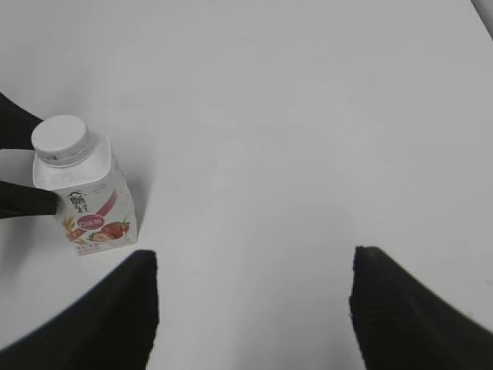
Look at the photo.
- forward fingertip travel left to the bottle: 19.7 centimeters
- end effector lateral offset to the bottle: 12.6 centimeters left
